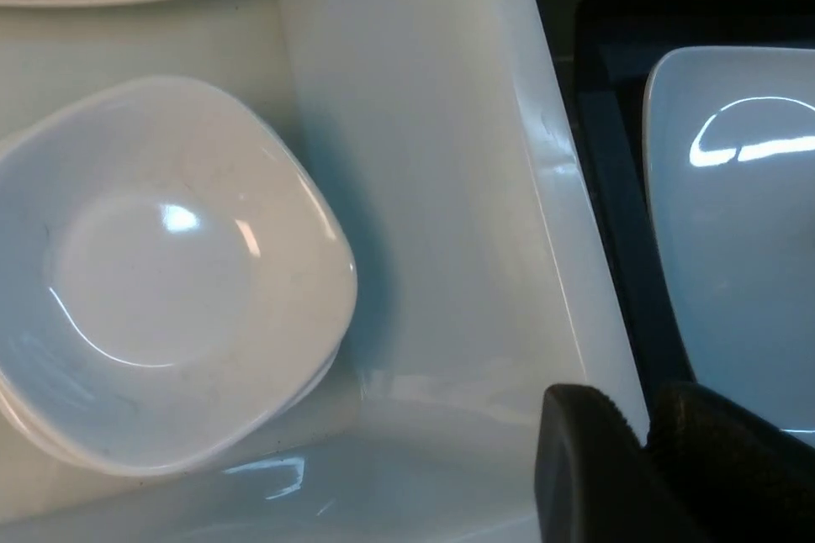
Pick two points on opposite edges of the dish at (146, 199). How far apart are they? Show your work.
True size ~ 12.7 cm
Edge pixels: (37, 124), (251, 431)
Size in pixels = sqrt((251 - 37)**2 + (431 - 124)**2) = 374 px
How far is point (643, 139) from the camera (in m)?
0.42
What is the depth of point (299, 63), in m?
0.36
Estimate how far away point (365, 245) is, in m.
0.33
